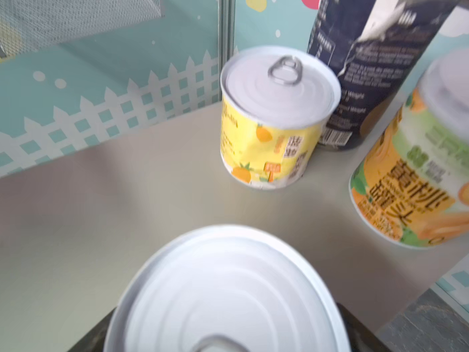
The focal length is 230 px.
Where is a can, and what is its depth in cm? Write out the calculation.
Position in the image: (280, 88)
Edge pixels: (222, 91), (317, 139)
Size in the image = √((317 - 222)² + (139 - 91)²) = 106 px
True size ≈ 6.4 cm
Depth = focal length · true size / size in the image = 230 · 6.4 / 106 = 13.9 cm
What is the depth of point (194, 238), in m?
0.087
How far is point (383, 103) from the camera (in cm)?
15.7
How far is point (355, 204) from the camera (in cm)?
16.8
